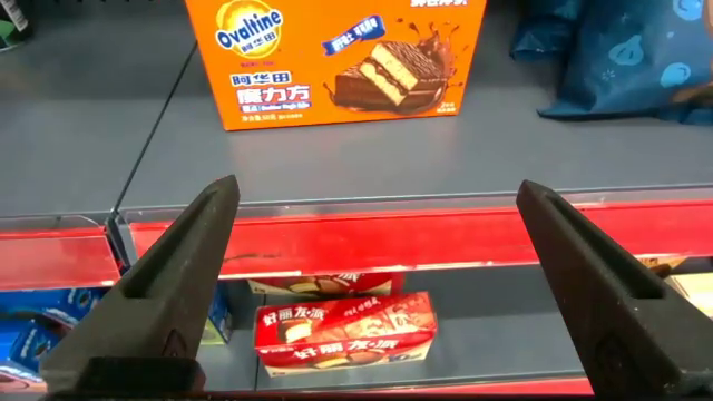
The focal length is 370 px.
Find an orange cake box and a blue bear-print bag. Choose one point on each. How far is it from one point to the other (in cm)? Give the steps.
Orange cake box: pixel (315, 61), depth ≈ 23.1 cm
Blue bear-print bag: pixel (640, 68), depth ≈ 22.9 cm
Difference across the image ≈ 20.5 cm
Depth difference = 23.1 − 22.9 = 0.2 cm
Straight-line distance = √(difference across the image² + depth difference²) = √(20.5² + 0.2²) = 20.5 cm
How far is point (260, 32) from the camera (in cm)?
21.5
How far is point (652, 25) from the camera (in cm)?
22.0
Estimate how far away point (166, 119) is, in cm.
27.3
